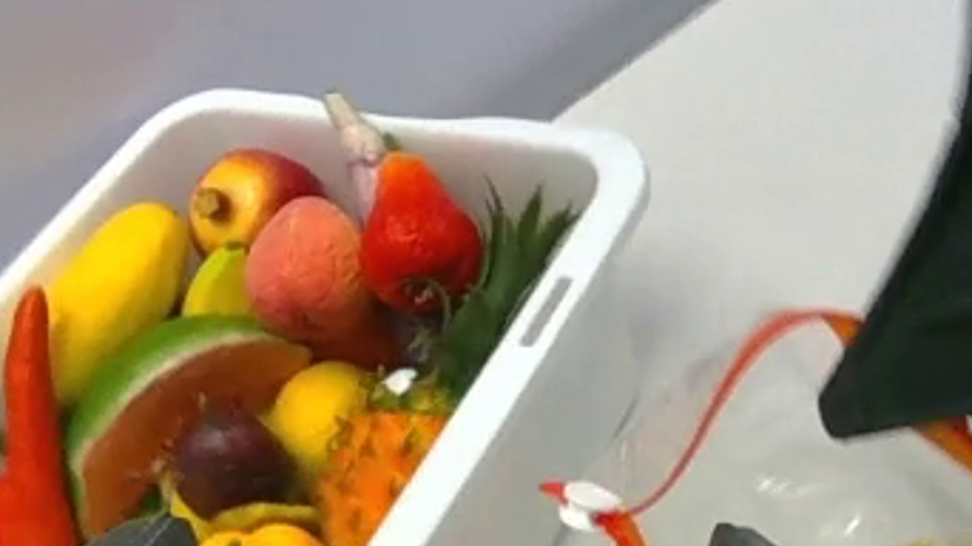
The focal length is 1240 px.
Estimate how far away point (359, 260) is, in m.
0.577
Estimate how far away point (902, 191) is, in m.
0.670
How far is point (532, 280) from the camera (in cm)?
55.1
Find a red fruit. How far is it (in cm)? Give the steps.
Position in the image: (422, 243)
Edge pixels: (407, 312), (439, 179)
Apparent size = sqrt((439 - 407)^2 + (312 - 179)^2) = 137 px
Actual size ≈ 6.3 cm
Distance from the camera = focal length * actual size / apparent size = 1240 * 6.3 / 137 = 57.0 cm
